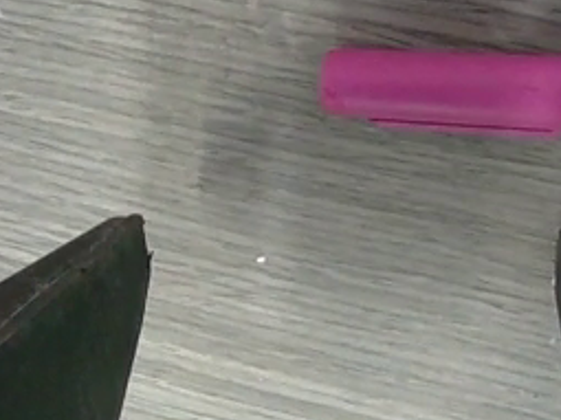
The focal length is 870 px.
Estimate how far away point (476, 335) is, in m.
0.163
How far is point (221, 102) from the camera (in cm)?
15.5
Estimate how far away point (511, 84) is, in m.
0.132
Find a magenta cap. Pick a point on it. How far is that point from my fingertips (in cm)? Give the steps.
Where the fingertips would meet: pixel (349, 241), depth ~ 14.9 cm
Magenta cap: pixel (522, 95), depth ~ 13.2 cm
Forward = object depth - fingertip depth = 13.2 - 14.9 = -1.7 cm
Right of the fingertips ~ 2.7 cm
Down from the fingertips ~ -2.4 cm
Distance = sqrt(forward**2 + right**2 + down**2) = sqrt((-1.7)**2 + 2.7**2 + (-2.4)**2) = 4.0 cm
